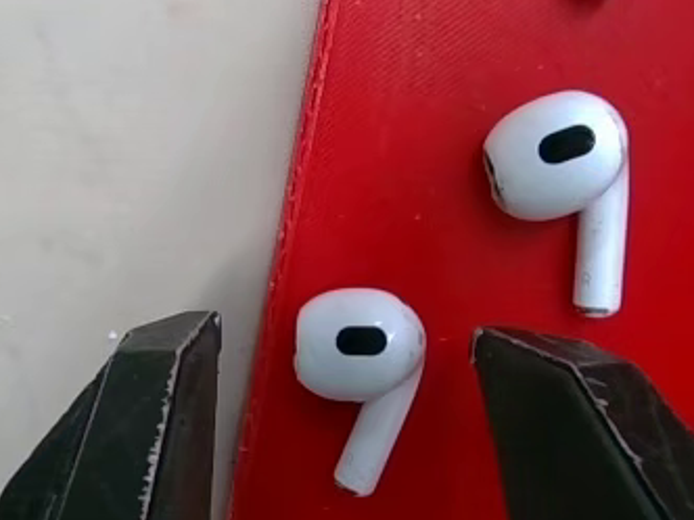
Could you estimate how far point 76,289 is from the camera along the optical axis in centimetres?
11.3

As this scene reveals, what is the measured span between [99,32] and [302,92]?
28 mm

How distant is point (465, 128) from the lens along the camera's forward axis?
111 millimetres

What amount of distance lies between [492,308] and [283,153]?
36 mm

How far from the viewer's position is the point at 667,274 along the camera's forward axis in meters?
0.118

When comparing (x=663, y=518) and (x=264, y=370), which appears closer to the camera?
(x=663, y=518)

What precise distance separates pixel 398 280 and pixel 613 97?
0.037 meters

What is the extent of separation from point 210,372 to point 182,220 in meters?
0.022

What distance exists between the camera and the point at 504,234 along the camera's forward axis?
11.4 centimetres

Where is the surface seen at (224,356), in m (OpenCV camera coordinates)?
(-0.017, 0.014, 0.116)

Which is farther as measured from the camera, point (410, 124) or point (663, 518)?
point (410, 124)

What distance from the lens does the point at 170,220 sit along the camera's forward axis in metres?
0.112

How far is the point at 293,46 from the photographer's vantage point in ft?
0.360

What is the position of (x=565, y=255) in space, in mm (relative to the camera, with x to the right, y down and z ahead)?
(30, -1, 115)

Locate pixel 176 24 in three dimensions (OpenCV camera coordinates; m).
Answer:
(-0.022, -0.031, 0.108)

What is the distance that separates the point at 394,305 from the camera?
0.349 feet

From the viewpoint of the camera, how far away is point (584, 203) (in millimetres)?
105

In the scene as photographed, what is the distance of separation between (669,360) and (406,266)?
41mm

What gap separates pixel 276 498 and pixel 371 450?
0.017 meters

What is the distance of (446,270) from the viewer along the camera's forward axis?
0.114m

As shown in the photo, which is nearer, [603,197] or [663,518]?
[663,518]
